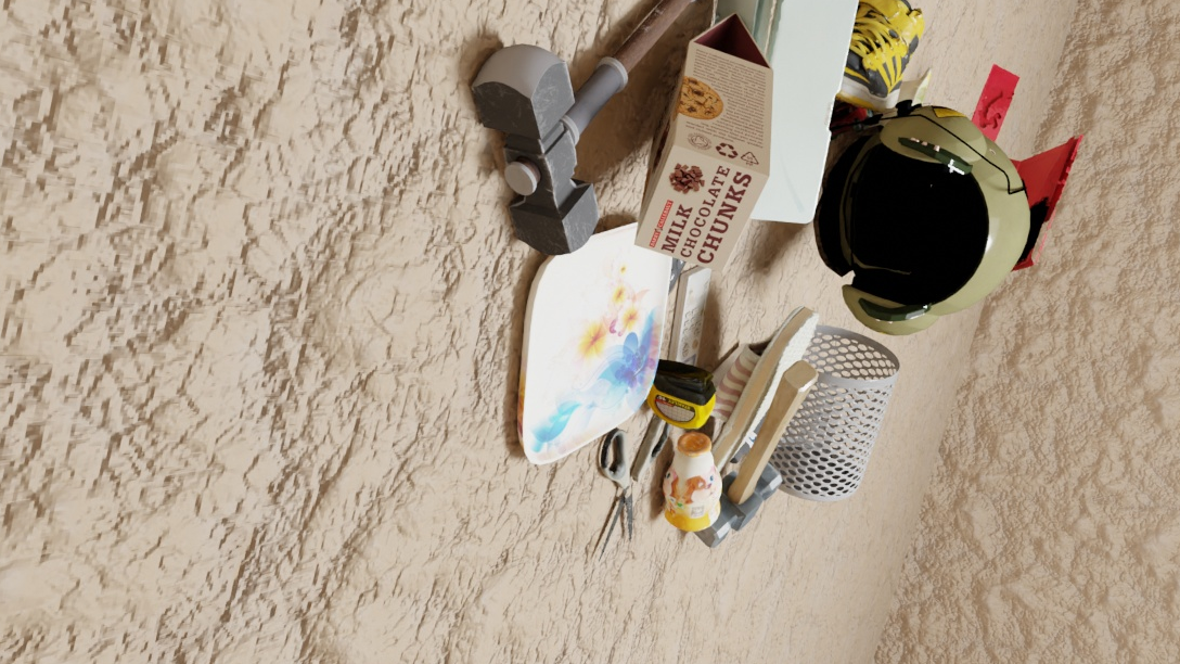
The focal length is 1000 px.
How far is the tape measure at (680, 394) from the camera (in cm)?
95.4
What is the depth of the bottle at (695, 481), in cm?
105.3
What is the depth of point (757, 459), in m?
1.05
